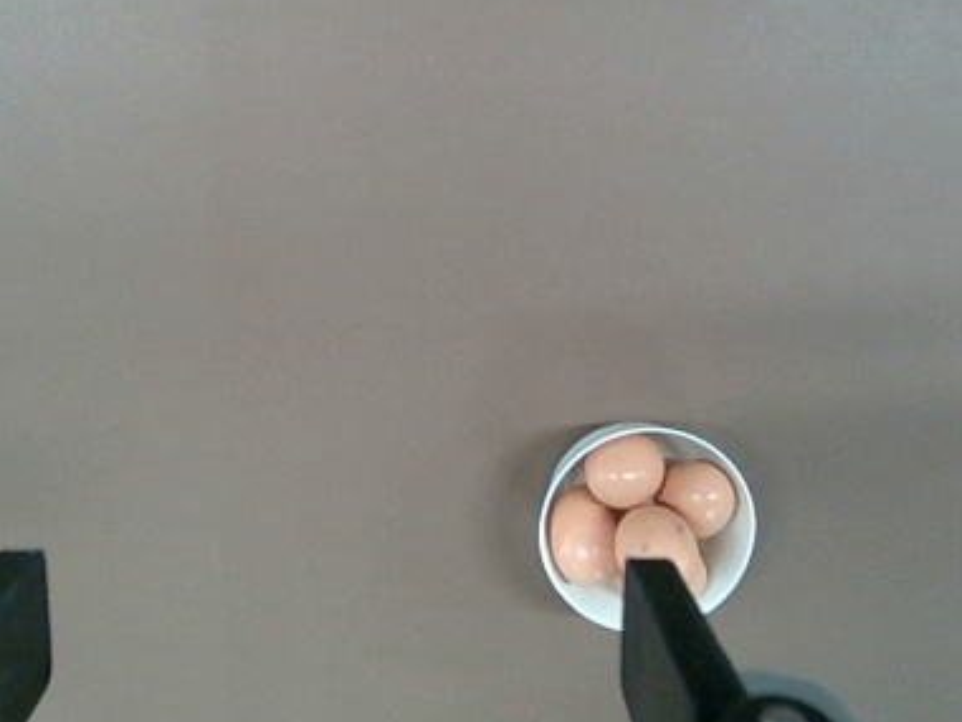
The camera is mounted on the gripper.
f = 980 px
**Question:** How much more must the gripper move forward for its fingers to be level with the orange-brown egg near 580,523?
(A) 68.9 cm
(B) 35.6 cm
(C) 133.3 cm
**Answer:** (B)

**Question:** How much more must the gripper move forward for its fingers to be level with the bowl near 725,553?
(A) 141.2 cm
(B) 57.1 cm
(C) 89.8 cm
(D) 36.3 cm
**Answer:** (D)

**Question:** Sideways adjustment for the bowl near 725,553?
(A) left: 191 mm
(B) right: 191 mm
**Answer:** (B)

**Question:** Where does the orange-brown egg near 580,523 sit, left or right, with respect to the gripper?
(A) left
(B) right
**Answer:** (B)

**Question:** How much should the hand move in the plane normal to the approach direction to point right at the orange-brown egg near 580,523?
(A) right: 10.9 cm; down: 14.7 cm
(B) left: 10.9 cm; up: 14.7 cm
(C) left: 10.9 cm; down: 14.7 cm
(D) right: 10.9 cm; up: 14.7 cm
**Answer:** (A)

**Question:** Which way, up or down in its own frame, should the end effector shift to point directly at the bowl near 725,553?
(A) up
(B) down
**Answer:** (B)

